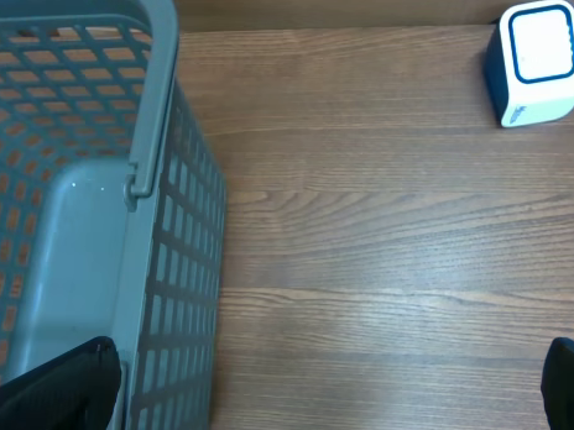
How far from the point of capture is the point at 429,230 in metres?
0.476

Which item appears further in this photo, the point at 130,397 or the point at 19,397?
the point at 130,397

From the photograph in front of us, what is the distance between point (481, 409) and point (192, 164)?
389 mm

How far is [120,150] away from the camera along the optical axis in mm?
534

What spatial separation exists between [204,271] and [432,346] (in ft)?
0.864

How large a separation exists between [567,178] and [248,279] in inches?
16.35

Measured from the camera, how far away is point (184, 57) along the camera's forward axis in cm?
61.4

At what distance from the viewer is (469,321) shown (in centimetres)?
43.8

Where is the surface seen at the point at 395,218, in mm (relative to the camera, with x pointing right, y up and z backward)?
(135, -4, -488)

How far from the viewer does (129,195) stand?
232 millimetres

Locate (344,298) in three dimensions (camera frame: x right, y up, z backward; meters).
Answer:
(0.069, -0.099, -0.470)

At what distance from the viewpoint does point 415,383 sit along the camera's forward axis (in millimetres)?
430

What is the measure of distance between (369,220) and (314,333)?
15.1 centimetres

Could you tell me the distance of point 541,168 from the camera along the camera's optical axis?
18.71 inches

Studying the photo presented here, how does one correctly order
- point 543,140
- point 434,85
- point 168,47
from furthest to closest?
point 434,85 → point 543,140 → point 168,47

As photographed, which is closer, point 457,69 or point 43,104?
point 43,104

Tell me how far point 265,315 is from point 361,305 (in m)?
0.115

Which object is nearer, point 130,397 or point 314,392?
point 130,397

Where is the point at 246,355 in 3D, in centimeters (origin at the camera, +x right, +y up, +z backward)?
(-4.6, -16.3, -47.1)

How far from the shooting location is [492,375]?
41.8 cm

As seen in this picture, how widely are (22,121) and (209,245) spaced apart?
242 mm

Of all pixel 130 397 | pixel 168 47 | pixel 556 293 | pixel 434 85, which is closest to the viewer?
pixel 130 397

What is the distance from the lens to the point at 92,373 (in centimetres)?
8.6
